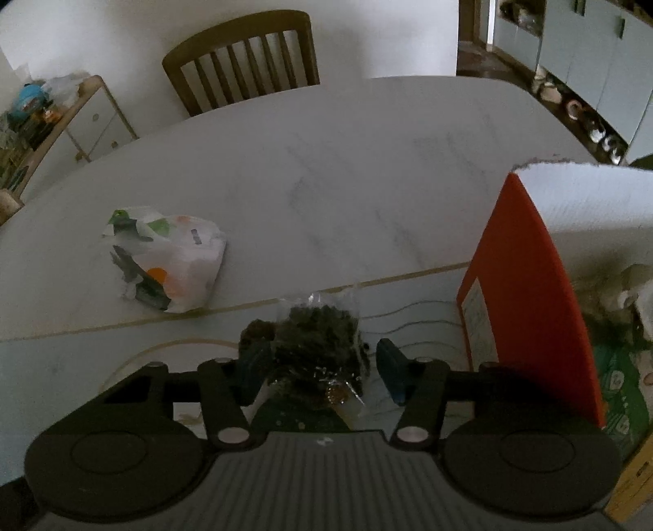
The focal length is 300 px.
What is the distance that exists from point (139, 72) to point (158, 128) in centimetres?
26.3

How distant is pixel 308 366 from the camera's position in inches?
5.76

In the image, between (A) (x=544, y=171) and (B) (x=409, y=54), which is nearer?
(A) (x=544, y=171)

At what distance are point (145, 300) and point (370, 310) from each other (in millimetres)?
172

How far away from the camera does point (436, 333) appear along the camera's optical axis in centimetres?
17.4

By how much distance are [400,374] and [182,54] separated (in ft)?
3.193

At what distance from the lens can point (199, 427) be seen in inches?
6.48

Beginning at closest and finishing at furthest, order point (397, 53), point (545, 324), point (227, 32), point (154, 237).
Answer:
point (545, 324), point (154, 237), point (227, 32), point (397, 53)

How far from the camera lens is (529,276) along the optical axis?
0.282ft

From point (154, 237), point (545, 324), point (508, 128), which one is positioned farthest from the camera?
point (508, 128)

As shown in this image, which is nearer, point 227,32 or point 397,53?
point 227,32

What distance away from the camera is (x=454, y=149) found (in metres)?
0.251

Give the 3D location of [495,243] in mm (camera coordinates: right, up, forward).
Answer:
(70, 11, 111)

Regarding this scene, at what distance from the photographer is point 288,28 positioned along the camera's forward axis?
658 millimetres

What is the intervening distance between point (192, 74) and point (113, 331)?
0.871 meters

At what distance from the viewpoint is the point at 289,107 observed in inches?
12.68

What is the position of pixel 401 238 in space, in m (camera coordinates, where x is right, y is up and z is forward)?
(0.055, 0.022, 0.212)

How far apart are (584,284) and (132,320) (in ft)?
1.145

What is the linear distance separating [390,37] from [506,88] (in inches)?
29.72

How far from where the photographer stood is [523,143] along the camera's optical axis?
246mm

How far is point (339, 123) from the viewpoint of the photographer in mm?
291

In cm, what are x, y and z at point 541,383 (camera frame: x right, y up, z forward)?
(7.0, -3.7, 7.5)

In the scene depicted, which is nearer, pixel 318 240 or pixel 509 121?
pixel 318 240
